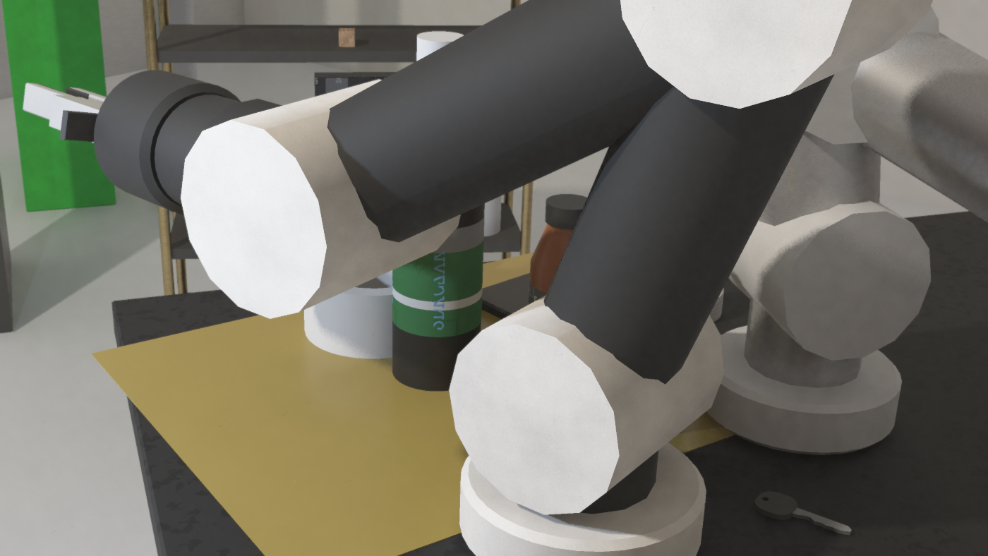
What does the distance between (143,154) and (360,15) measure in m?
3.766

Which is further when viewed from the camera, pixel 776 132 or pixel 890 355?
pixel 890 355

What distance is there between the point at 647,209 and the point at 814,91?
0.088 m

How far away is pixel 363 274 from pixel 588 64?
6.79 inches

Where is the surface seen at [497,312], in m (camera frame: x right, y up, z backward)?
(0.003, -0.026, -0.959)

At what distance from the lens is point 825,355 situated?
0.769 metres

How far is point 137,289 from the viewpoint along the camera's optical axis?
269.6 centimetres

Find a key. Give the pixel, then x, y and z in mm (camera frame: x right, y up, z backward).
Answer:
(789, 509), at (168, -132, -728)

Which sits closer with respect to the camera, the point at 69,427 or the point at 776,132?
the point at 776,132

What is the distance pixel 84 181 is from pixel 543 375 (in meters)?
2.718

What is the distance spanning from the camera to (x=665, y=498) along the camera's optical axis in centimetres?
67.4

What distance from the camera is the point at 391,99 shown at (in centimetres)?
60.7

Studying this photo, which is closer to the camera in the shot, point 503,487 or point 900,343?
point 503,487

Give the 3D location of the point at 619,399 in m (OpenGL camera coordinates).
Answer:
(0.059, -0.058, -0.604)

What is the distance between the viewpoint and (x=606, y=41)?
0.545 m

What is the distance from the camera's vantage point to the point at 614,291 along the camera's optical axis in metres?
0.598

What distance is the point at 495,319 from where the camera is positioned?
0.959 m

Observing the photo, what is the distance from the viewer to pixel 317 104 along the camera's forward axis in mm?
650
